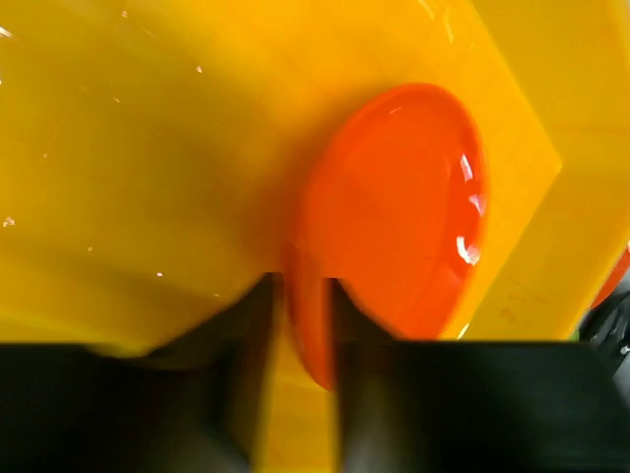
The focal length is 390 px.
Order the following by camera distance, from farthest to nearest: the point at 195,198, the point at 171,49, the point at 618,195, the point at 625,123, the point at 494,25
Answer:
the point at 618,195, the point at 625,123, the point at 494,25, the point at 195,198, the point at 171,49

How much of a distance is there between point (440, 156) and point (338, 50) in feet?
0.24

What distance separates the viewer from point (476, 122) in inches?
8.69

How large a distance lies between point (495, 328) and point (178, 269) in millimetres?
225

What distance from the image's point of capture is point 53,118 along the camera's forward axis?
0.12 m

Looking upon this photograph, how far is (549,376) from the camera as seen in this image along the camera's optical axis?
1.28 inches

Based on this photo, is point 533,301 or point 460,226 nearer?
point 460,226

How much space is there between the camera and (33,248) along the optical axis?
128 mm

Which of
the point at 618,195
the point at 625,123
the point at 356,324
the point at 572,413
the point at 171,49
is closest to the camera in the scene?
the point at 572,413

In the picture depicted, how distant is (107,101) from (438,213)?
0.16 meters

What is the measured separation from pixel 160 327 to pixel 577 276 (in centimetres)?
25.6

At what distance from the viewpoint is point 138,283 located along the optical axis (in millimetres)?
150

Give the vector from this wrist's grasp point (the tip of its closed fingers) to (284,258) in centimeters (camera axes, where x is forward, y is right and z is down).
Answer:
(3.1, -0.8, -0.8)

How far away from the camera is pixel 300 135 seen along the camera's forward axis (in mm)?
167

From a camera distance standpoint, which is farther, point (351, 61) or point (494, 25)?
point (494, 25)

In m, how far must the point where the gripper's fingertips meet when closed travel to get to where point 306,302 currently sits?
0.03

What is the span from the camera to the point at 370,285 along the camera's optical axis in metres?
0.20

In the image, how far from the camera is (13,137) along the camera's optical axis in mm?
116

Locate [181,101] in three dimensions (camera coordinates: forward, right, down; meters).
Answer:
(0.137, -0.048, -0.050)

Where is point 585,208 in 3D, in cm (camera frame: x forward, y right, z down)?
(26.4, 18.6, -2.2)

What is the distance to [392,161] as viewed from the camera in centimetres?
18.3

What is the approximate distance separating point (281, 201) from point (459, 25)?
126 mm

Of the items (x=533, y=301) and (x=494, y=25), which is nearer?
(x=494, y=25)

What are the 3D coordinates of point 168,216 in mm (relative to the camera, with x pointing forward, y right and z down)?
(148, -56, -9)

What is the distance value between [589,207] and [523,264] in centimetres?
5.7

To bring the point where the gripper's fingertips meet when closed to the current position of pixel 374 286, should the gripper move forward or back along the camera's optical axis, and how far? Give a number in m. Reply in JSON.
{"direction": "forward", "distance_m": 0.054}

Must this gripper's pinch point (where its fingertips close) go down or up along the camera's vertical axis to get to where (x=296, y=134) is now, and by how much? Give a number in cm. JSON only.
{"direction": "up", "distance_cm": 6.2}
